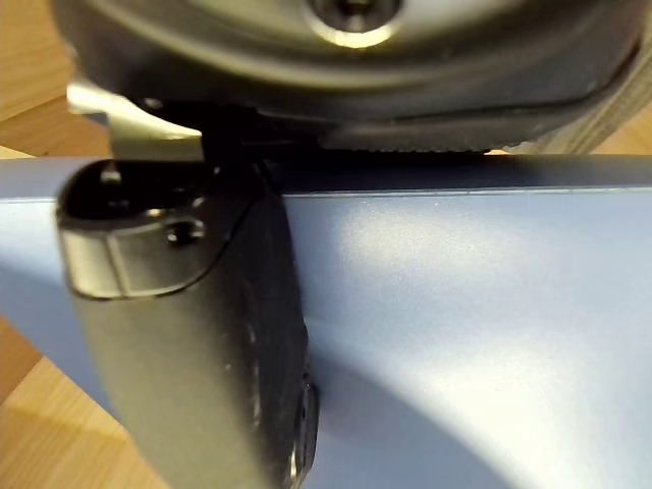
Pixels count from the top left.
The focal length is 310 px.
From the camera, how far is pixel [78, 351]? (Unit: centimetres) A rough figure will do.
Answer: 11
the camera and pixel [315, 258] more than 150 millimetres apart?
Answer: no
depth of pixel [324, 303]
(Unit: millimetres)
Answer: 82
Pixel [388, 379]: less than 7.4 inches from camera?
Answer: yes
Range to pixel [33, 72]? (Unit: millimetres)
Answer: 364
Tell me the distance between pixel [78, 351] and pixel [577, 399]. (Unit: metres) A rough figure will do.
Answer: 0.16
